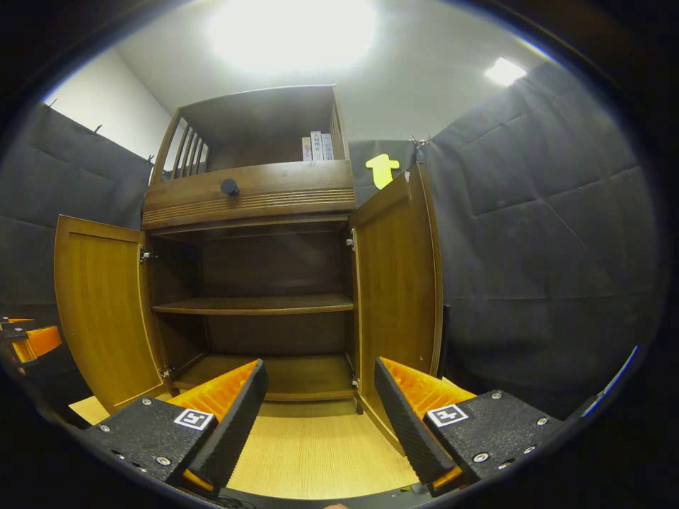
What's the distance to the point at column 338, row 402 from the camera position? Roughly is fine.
23 inches
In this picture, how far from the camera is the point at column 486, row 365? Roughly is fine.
27 inches
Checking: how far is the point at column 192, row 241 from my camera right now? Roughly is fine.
26 inches
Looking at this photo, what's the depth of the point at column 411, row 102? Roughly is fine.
54 inches
